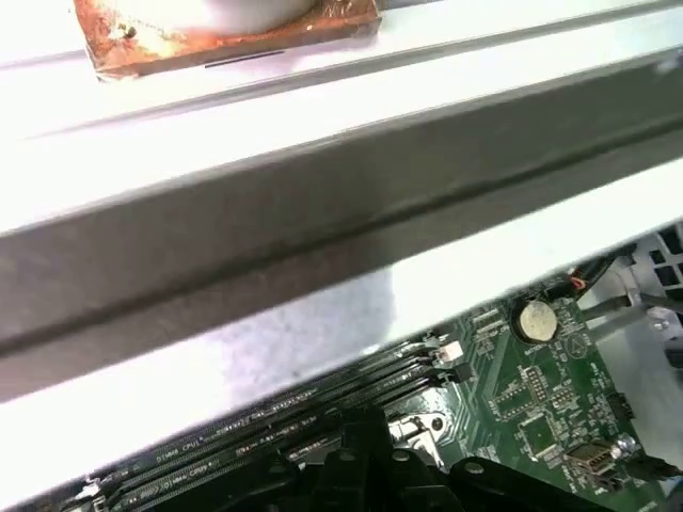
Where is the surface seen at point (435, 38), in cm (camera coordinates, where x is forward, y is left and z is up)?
(25.4, -5.8, 13.4)

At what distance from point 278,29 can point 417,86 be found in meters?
0.09

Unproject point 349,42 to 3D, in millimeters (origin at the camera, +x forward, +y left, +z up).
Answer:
(243, -6, 126)

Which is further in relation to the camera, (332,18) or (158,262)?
(332,18)

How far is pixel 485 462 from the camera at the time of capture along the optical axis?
4.37 inches

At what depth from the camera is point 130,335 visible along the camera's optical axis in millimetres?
32

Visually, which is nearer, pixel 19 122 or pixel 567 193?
pixel 567 193

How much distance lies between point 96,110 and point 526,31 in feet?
0.85

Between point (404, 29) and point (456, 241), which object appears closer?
point (456, 241)

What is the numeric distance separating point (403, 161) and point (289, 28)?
22.5 centimetres

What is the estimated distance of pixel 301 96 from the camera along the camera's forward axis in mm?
230

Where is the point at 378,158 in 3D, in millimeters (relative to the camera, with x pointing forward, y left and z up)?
(38, -3, 9)

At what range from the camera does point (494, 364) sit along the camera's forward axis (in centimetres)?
19.8

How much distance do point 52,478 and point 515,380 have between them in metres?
0.20

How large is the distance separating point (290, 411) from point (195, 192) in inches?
6.08

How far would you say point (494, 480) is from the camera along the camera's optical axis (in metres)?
0.10

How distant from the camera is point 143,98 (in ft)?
0.69

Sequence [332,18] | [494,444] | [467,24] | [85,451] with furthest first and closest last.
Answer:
[467,24] → [332,18] → [494,444] → [85,451]

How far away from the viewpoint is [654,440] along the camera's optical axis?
224mm

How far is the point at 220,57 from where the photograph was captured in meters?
0.22

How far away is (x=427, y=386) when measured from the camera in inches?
7.34

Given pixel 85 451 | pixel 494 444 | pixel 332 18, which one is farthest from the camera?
pixel 332 18

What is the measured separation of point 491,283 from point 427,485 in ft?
0.26
